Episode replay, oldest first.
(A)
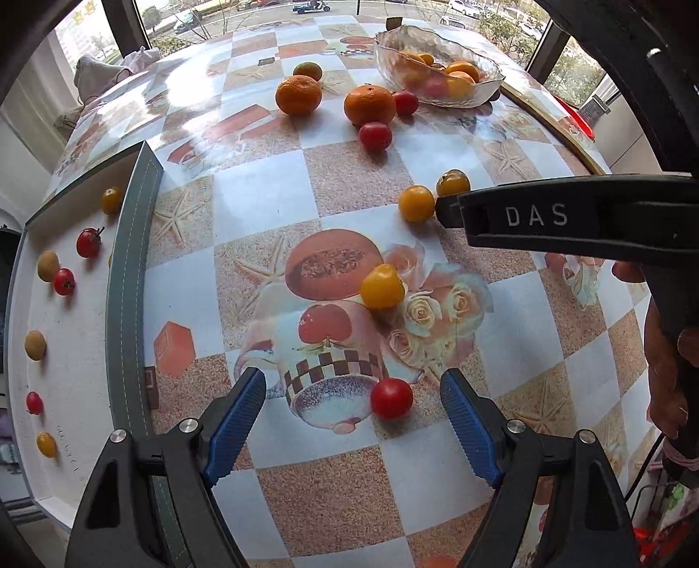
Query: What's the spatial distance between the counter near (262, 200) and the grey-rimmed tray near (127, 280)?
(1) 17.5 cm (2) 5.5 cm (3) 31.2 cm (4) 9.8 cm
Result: (4)
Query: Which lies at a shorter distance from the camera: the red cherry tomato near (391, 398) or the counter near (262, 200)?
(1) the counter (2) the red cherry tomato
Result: (2)
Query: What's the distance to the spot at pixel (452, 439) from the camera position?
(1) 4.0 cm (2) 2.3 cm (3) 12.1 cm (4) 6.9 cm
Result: (3)
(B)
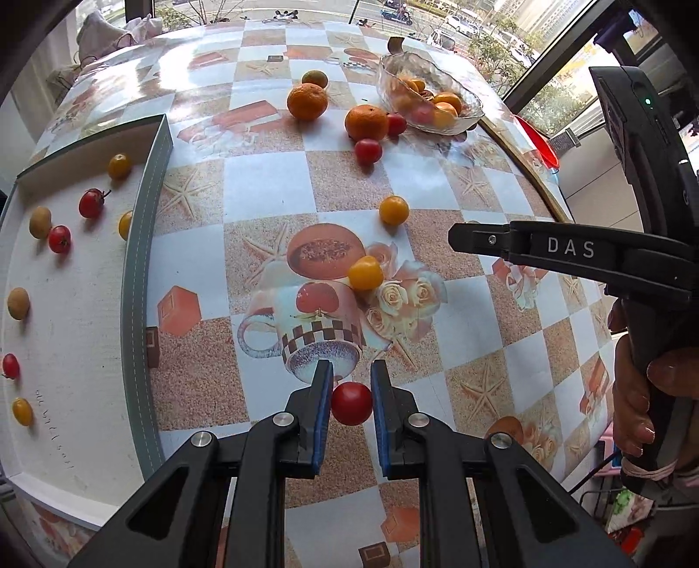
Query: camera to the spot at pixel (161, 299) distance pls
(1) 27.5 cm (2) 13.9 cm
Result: (2)
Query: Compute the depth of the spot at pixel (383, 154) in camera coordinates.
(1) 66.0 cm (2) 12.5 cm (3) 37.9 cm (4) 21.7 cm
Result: (4)
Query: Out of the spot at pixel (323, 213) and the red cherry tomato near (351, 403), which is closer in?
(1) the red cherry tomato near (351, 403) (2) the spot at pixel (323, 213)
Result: (1)
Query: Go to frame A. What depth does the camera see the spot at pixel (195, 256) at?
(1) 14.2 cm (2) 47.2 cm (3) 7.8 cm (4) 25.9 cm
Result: (1)
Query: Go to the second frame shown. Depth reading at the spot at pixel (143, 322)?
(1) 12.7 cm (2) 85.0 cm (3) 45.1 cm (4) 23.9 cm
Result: (1)
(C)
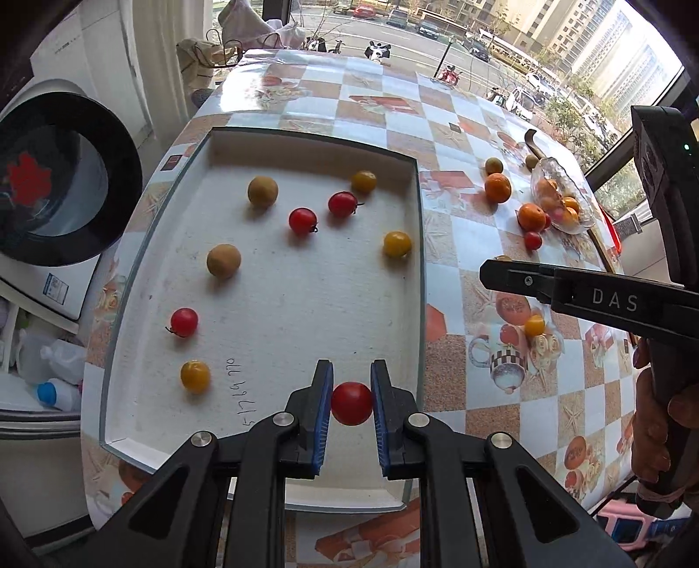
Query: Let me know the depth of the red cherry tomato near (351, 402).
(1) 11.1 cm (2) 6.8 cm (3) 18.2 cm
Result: (1)
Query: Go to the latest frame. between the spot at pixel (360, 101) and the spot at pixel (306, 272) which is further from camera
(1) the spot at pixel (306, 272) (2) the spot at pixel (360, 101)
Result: (2)
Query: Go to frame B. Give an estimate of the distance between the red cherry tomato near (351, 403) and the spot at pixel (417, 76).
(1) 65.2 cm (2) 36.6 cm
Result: (2)
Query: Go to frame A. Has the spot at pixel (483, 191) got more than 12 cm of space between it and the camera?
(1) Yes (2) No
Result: (2)
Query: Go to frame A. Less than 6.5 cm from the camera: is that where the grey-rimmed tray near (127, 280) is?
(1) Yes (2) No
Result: (2)
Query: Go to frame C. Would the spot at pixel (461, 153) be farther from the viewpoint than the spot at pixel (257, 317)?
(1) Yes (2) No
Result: (1)
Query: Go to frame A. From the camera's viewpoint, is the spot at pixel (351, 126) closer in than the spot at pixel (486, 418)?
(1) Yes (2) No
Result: (2)
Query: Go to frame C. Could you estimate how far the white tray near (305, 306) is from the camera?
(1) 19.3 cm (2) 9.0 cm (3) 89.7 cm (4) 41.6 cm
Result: (1)
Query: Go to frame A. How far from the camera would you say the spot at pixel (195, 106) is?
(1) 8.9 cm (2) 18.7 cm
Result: (2)
